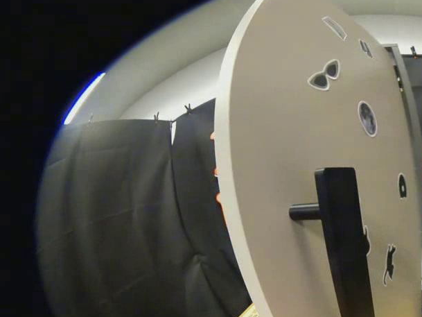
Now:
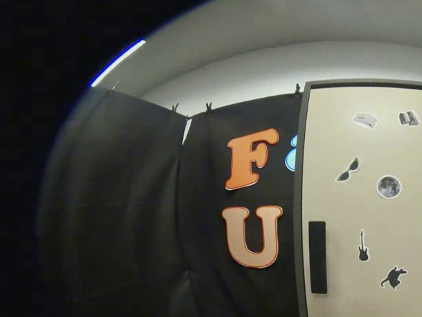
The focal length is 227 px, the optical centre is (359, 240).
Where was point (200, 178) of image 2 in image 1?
[193, 169]
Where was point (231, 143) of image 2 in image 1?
[212, 136]
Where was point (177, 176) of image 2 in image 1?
[172, 172]
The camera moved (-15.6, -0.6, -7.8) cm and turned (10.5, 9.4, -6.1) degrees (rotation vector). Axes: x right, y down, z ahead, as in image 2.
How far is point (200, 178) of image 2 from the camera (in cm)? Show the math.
Match in image 1: (193, 169)
Lens distortion: too large to triangulate
Depth ≈ 84.0 cm
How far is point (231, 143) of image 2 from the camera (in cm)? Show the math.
Match in image 1: (212, 136)
Lens distortion: too large to triangulate
Depth ≈ 84.5 cm
